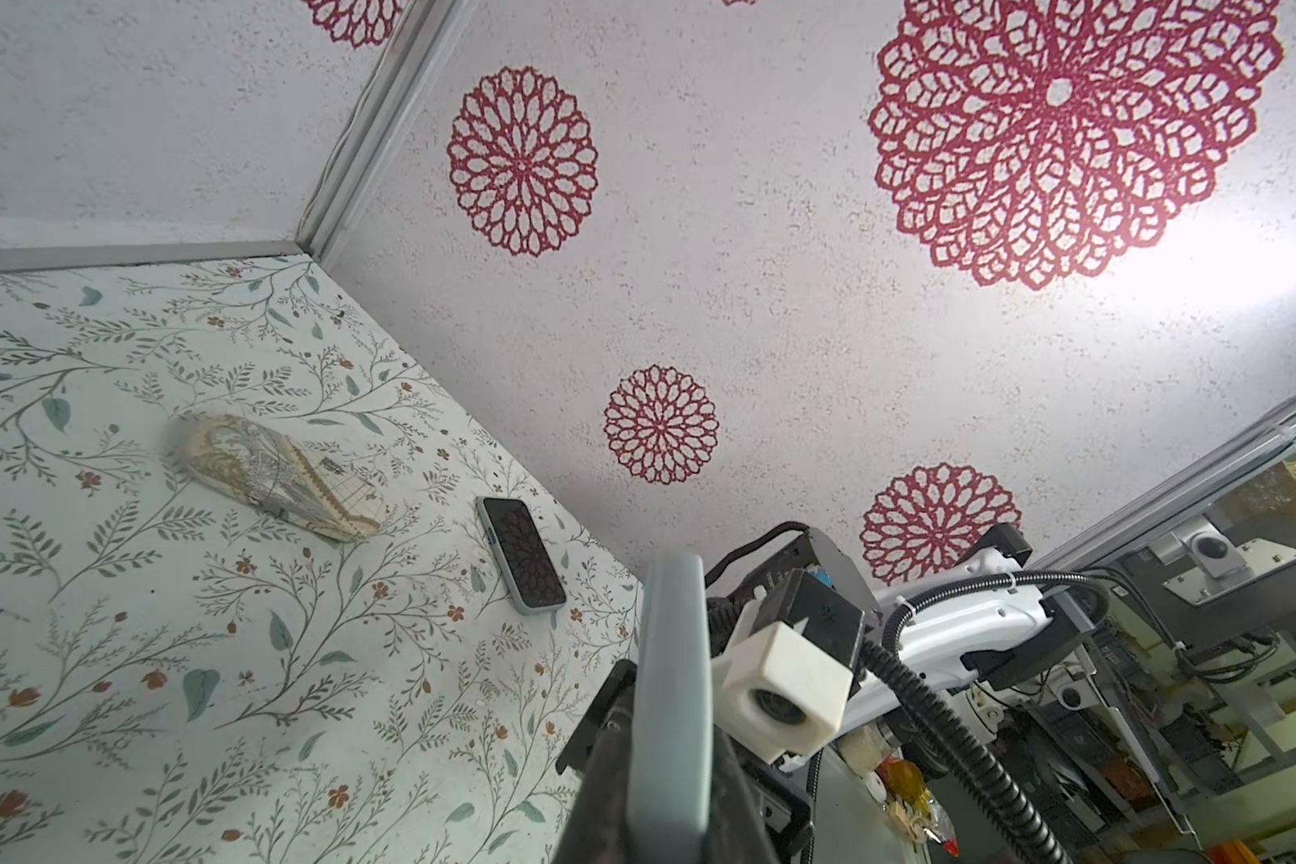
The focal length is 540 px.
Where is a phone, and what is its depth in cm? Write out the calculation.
Location: (508, 522)
Endpoints: (498, 498), (545, 612)
Size in pixels = sqrt((545 - 498)**2 + (612 - 498)**2) = 123 px
Real size ~ 14.4 cm
Distance = focal length * real size / size in pixels = 540 * 14.4 / 123 = 63.2 cm
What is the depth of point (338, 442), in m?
0.562
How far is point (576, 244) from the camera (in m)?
0.726
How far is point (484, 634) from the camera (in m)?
0.539
